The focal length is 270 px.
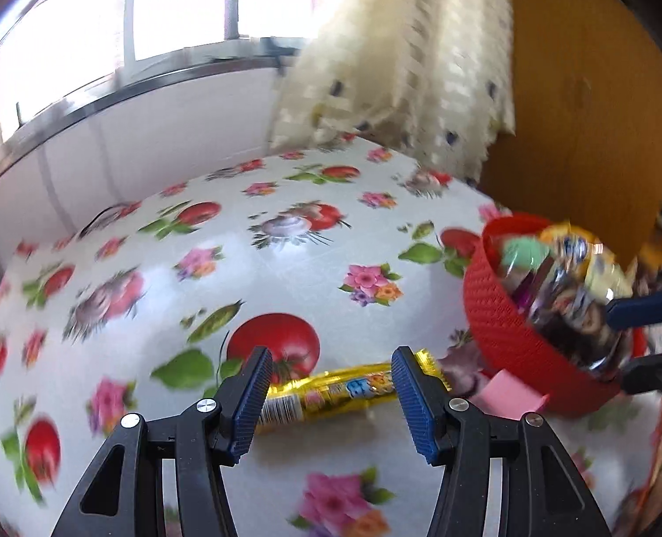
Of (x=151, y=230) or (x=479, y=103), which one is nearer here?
(x=151, y=230)

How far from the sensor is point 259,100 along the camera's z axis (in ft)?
1.570

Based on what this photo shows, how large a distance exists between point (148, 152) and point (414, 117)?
676 mm

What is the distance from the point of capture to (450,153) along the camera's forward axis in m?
0.754

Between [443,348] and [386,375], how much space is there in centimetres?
6.6

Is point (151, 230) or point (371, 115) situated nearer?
point (151, 230)

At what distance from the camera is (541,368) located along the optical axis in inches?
4.92

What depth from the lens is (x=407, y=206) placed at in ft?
1.160

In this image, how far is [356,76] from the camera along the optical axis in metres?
0.543

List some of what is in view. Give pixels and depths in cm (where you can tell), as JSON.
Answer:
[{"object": "wooden wardrobe", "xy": [587, 121]}, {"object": "red bowl", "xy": [503, 332], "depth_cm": 15.5}, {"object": "gold-wrapped snack bar", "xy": [332, 391], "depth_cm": 13.9}]

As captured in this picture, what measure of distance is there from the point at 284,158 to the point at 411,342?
1.457 feet

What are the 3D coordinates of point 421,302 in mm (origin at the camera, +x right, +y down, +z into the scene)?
(77, 29, 221)

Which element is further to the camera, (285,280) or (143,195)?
(143,195)

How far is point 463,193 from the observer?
381mm

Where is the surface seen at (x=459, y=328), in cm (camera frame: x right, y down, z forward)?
(10.5, 4.8, 20.0)

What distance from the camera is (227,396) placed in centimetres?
7.8

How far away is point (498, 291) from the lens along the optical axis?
16.0 centimetres

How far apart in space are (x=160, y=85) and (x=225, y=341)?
0.497 meters
